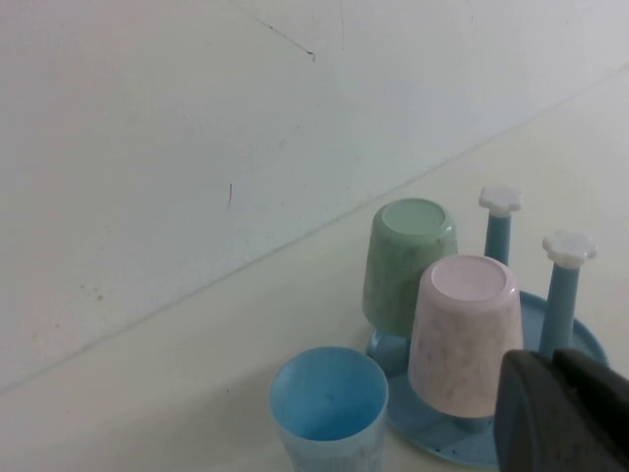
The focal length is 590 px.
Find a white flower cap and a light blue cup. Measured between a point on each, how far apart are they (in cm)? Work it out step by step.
White flower cap: at (568, 250), depth: about 38.8 cm
Light blue cup: at (328, 395), depth: about 44.2 cm
Gap in the image plane: about 18.9 cm
Depth gap = 44.2 - 38.8 = 5.4 cm
Total distance = sqrt(gap in the image plane^2 + depth gap^2) = sqrt(18.9^2 + 5.4^2) = 19.7 cm
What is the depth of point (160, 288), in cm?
60.3
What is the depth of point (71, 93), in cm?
46.7
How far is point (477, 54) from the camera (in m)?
0.713
